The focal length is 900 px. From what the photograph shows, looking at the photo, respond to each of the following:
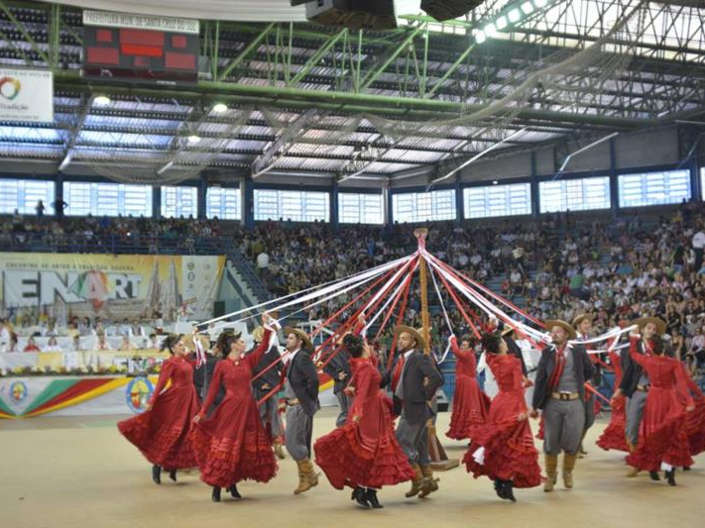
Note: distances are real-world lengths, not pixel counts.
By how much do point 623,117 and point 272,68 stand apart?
10.4 meters

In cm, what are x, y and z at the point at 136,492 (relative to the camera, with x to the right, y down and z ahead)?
(-231, 245, 963)

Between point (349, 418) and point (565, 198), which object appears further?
point (565, 198)

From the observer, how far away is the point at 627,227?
104 feet

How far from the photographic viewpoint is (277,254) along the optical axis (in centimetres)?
3291

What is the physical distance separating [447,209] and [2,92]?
81.6 feet

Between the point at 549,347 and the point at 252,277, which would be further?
the point at 252,277

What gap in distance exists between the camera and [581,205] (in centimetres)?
3550

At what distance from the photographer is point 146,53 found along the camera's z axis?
16705 mm

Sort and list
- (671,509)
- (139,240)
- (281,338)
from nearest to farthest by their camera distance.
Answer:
(671,509)
(281,338)
(139,240)

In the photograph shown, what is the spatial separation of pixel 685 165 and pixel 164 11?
2277 centimetres

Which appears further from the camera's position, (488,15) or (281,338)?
(281,338)

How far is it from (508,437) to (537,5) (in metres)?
13.6

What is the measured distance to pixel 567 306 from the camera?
26747mm

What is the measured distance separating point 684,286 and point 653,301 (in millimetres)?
862

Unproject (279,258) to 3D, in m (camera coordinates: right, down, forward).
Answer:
(-2.66, -0.22, 32.66)

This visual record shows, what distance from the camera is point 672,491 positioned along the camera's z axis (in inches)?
359

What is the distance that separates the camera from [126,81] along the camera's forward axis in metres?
17.0

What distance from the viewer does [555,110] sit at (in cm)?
2523

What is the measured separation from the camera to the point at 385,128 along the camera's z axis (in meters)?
20.1

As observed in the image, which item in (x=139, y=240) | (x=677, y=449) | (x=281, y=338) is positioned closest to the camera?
(x=677, y=449)

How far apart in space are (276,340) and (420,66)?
1578cm

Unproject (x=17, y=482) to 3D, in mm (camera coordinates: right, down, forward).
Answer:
(-3819, 2497, 10283)
